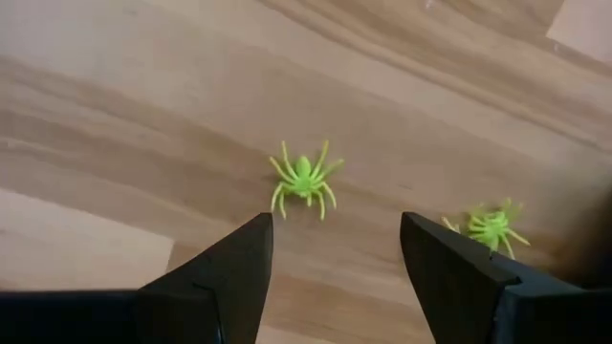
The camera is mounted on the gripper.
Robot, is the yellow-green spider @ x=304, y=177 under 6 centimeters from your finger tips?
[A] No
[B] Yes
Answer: B
